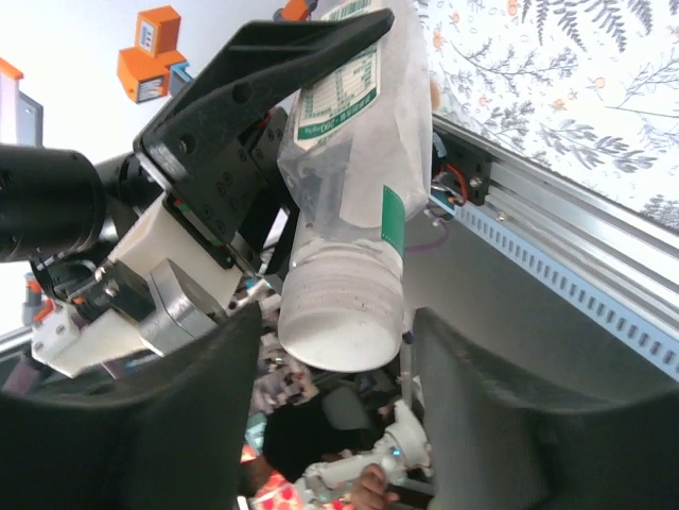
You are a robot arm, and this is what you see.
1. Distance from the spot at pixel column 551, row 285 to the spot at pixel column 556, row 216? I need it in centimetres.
approx 8.7 centimetres
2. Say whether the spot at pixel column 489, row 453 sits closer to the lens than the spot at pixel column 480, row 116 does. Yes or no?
yes
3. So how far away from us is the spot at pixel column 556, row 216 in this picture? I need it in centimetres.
The camera is 41.5 centimetres from the spot at pixel column 556, row 216.
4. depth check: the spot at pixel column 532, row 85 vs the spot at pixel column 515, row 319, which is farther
The spot at pixel column 515, row 319, it's more distant.
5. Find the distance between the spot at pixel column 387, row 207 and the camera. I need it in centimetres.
Depth: 14.9 centimetres.
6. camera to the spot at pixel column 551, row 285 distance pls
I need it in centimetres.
It's roughly 46.0 centimetres from the lens.
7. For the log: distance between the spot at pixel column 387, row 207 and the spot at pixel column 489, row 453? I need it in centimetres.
Looks like 9.4 centimetres.
